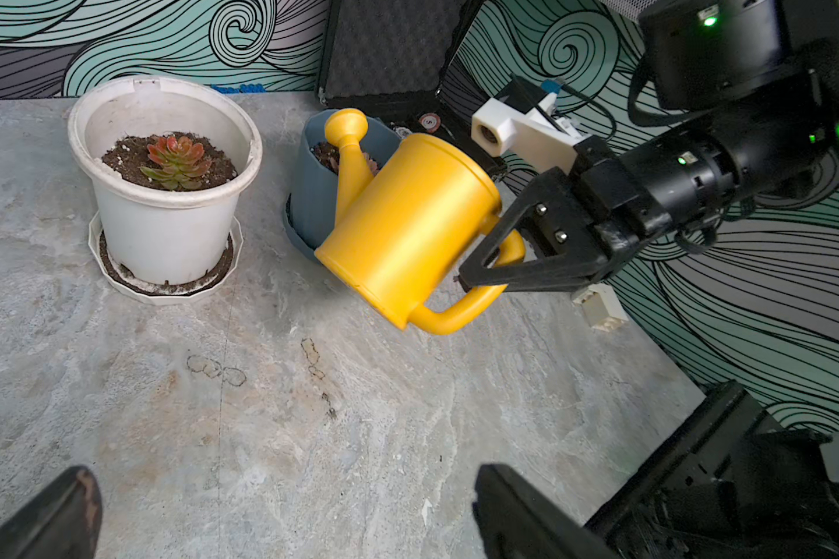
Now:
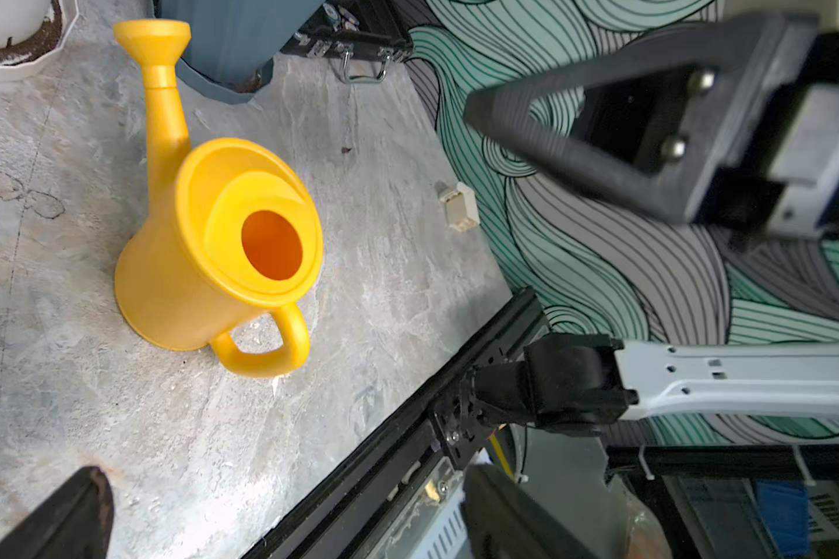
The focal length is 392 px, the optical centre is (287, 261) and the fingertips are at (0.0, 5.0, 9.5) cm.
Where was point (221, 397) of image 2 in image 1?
[376, 527]
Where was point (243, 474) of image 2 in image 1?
out of view
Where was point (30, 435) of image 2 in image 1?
[240, 556]
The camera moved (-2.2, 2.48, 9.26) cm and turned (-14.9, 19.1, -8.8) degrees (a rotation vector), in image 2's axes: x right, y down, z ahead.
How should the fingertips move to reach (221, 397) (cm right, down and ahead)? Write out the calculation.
Same point in image 1: (376, 527)
Lens distortion: small, but non-square pixels can throw off triangulation
Estimated depth ≈ 29.4 cm
Right of the camera ≈ -5.0 cm
Down from the camera ≈ 9.6 cm
Offset = (right, down, depth) − fingertips = (-5.0, 9.6, 29.4) − (0.0, 5.0, 9.5) = (-5.0, 4.6, 19.9) cm
Between the fingers? no
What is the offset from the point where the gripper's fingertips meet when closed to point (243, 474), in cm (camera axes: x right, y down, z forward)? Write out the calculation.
Same point in image 1: out of view, so can't triangulate
Estimated depth ≈ 28.5 cm
Right of the camera ≈ -3.2 cm
Down from the camera ≈ 14.5 cm
Offset = (right, down, depth) − fingertips = (-3.2, 14.5, 28.5) − (0.0, 5.0, 9.5) = (-3.2, 9.5, 19.0) cm
Between the fingers? no
